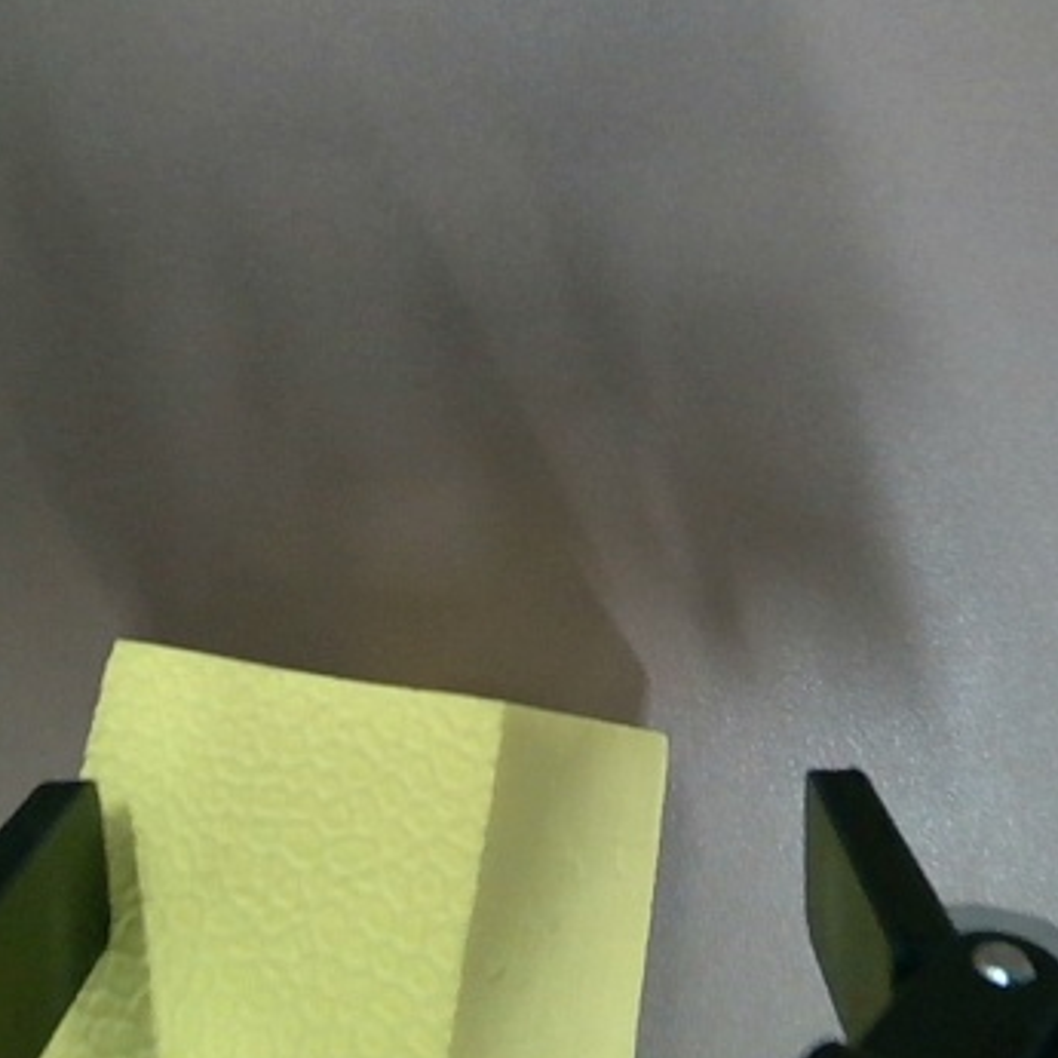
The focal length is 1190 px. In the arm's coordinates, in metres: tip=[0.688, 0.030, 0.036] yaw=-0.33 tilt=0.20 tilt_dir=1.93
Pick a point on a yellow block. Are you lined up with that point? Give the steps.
Yellow block: pixel (366, 897)
Going straight down, the gripper lands at: (460, 792)
Gap right in the picture ≈ -0.008 m
Gap up in the picture ≈ -0.006 m
Picture right, in the arm's axes = (cos(yaw), sin(yaw)) = (cos(-0.33), sin(-0.33)) = (0.946, -0.324)
Picture up, in the arm's axes = (-sin(yaw), cos(yaw)) = (0.324, 0.946)
Move = gap right · picture right + gap up · picture up = -0.008 · (0.946, -0.324) + (-0.006) · (0.324, 0.946) = (-0.010, -0.003) m
New position = tip + move = (0.688, 0.030) + (-0.010, -0.003) = (0.678, 0.027) m
Length of the move = √((-0.010)² + (-0.003)²) = 0.010 m
Lined up (within 0.02 m)? 0.010 < 0.02, so yes
